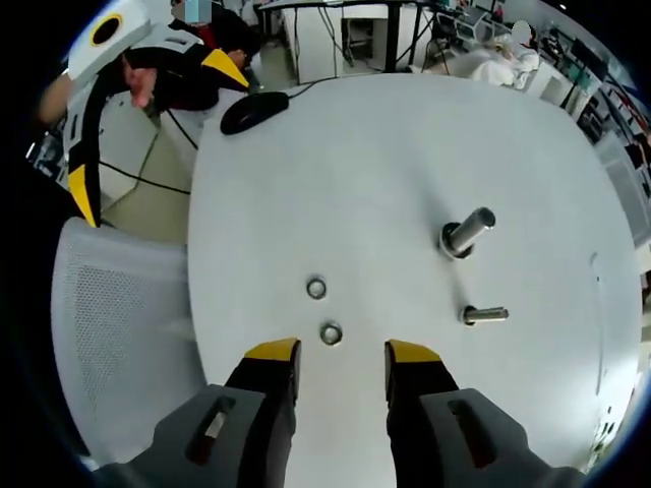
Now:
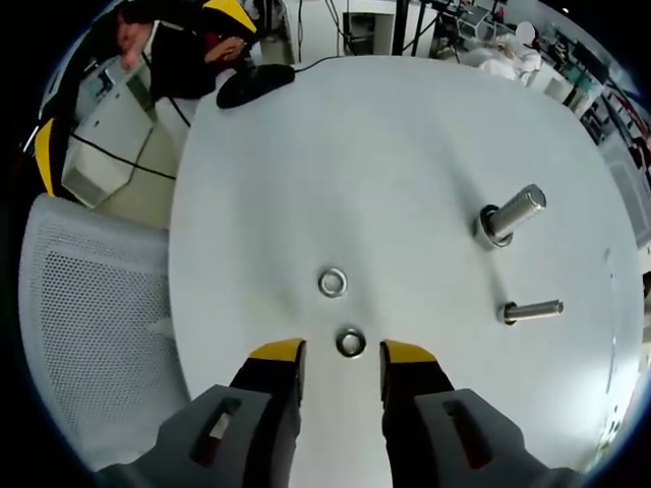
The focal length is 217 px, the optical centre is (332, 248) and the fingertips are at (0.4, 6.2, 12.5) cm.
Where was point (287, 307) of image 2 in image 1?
[282, 309]
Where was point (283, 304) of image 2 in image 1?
[280, 305]
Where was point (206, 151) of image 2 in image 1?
[215, 176]
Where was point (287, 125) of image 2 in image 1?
[283, 154]
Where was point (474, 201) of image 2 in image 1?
[440, 218]
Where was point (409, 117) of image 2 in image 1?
[389, 142]
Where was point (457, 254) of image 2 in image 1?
[421, 265]
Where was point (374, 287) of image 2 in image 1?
[350, 291]
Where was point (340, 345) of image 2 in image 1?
[323, 336]
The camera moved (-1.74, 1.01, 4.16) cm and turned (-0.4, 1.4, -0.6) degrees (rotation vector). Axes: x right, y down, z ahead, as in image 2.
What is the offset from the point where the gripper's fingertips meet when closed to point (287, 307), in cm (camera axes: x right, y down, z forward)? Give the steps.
Same point in image 1: (282, 309)
Lens distortion: too large to triangulate
Depth ≈ 13.6 cm
Right of the camera ≈ -3.0 cm
Down from the camera ≈ 3.9 cm
From the fingertips = (right, down, depth) − fingertips = (-3.0, 3.9, 13.6) − (0.4, 6.2, 12.5) = (-3.4, -2.3, 1.1) cm
Between the fingers? no
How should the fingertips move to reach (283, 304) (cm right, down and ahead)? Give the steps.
Same point in image 1: (280, 305)
Lens distortion: small
Without the rotation = (280, 305) rotated by (0.4, -1.4, 0.6) degrees = (274, 303)
Shift in x = 274 − 283 = -9 px, too small to triangulate
Depth ≈ 13.6 cm
Right of the camera ≈ -3.2 cm
Down from the camera ≈ 3.7 cm
From the fingertips = (right, down, depth) − fingertips = (-3.2, 3.7, 13.6) − (0.4, 6.2, 12.5) = (-3.6, -2.5, 1.1) cm
Between the fingers? no
